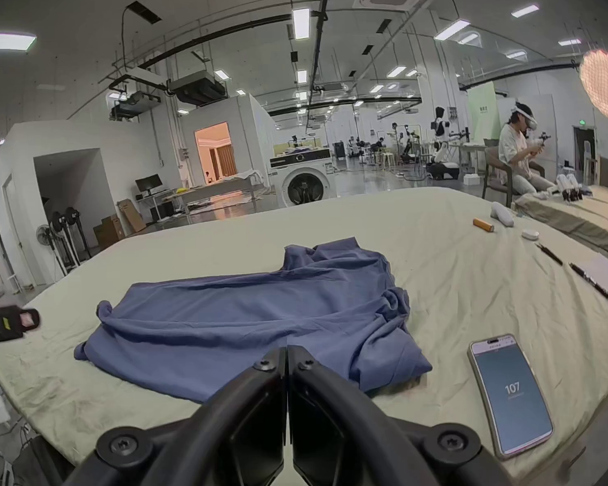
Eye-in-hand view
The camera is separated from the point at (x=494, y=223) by 55.6 centimetres.
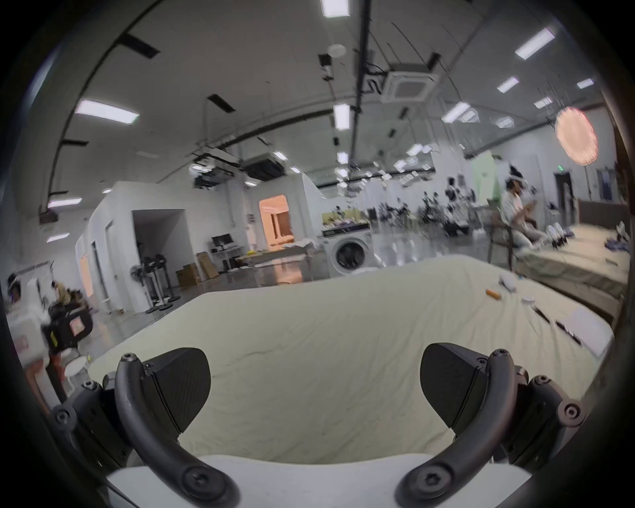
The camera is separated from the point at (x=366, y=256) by 226.5 centimetres.
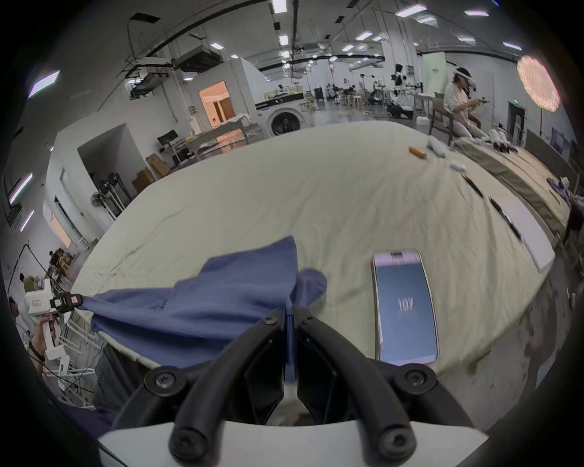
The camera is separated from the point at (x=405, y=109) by 304.1 centimetres.
